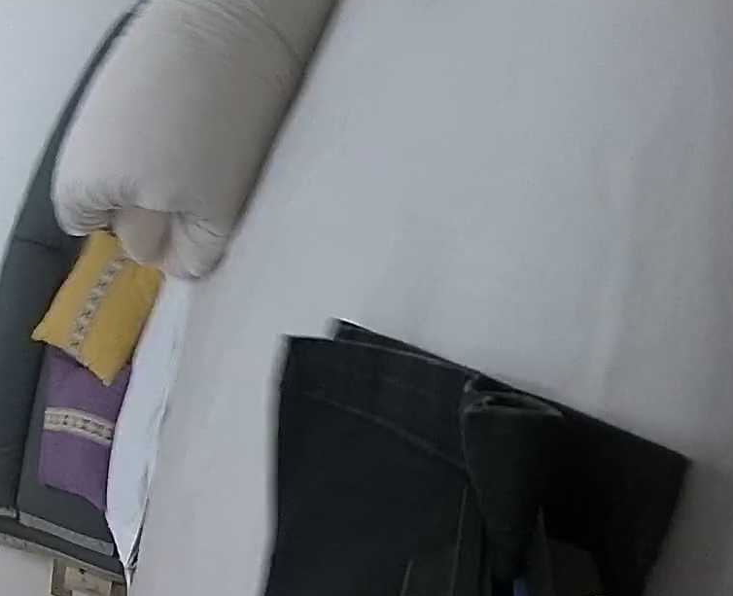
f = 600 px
the point at (712, 86) camera depth ... 13.1 cm.
farther one between the point at (151, 400) and the point at (617, 133) ... The point at (151, 400).
the point at (472, 232) depth ... 22.4 cm.
the point at (709, 44) range from camera ... 13.6 cm.
